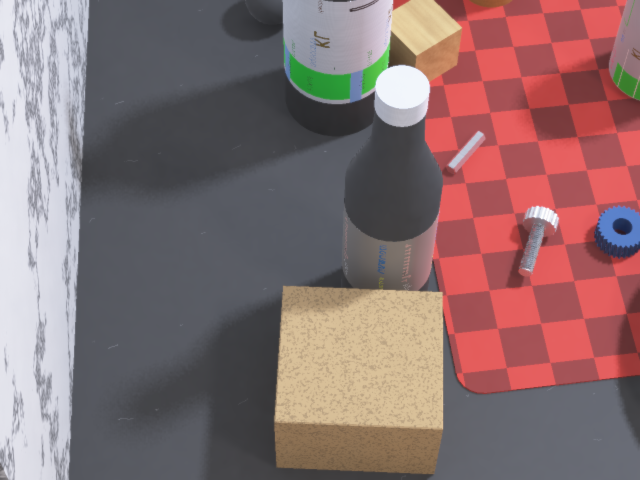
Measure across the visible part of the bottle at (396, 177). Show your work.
Actual span: about 5.9 cm
Endpoints: (345, 175), (442, 180)
Span in pixels = sqrt((442 - 345)^2 + (180 - 175)^2) = 97 px
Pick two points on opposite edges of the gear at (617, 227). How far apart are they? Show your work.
Actual span: about 3.4 cm
Endpoints: (617, 208), (617, 256)
Span in pixels = 256 - 208 = 48 px
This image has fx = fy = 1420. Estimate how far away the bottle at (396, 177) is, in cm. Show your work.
Distance from the camera = focal length * actual span / span in pixels = 1420 * 5.9 / 97 = 86.4 cm
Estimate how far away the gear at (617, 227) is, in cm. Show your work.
Distance from the camera = focal length * actual span / span in pixels = 1420 * 3.4 / 48 = 100.6 cm
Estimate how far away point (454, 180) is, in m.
1.030
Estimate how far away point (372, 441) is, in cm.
87.2
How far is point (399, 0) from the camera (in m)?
1.119
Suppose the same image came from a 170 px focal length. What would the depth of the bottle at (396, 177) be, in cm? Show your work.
Distance from the camera = focal length * actual span / span in pixels = 170 * 5.9 / 97 = 10.3 cm
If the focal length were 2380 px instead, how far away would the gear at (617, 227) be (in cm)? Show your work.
Distance from the camera = focal length * actual span / span in pixels = 2380 * 3.4 / 48 = 168.6 cm
